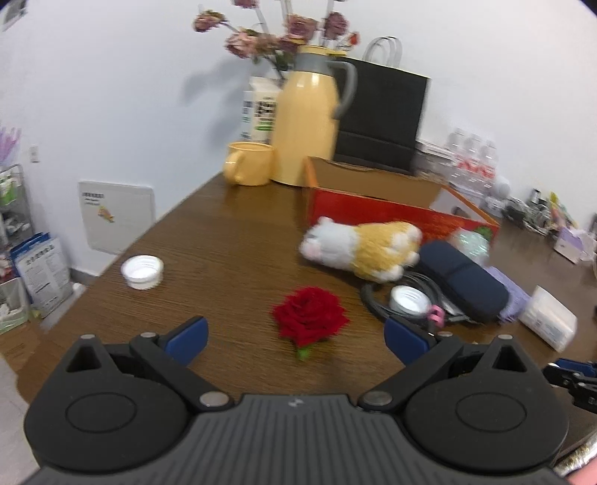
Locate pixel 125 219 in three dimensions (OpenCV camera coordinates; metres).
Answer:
(-0.693, -0.121, 0.970)

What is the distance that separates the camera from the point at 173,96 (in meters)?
0.747

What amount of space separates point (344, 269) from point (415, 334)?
0.195 metres

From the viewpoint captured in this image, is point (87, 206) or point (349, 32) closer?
point (349, 32)

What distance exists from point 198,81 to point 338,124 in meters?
0.469

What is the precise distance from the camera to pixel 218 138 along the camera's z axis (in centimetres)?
80.8

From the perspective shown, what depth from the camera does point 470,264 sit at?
0.299 metres

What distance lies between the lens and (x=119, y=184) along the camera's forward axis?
35.49 inches

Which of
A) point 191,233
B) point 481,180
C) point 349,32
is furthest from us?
point 481,180

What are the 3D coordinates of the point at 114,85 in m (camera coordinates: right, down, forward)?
(-0.664, -0.597, 0.723)

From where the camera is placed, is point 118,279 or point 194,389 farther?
point 118,279

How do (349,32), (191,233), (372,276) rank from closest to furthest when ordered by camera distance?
(372,276) → (191,233) → (349,32)

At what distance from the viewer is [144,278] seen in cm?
24.0

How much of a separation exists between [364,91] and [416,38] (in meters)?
0.291

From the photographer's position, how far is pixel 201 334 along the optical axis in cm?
12.6

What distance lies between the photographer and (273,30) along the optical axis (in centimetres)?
63.0

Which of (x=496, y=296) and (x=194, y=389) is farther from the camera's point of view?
(x=496, y=296)

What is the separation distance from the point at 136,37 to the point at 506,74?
1.258 metres

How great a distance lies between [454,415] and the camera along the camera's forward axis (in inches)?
1.87

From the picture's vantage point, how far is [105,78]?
2.316ft

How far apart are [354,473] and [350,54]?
2.842 ft

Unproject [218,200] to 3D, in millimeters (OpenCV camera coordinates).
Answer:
(-137, -85, 469)

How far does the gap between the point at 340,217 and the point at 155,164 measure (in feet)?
2.571
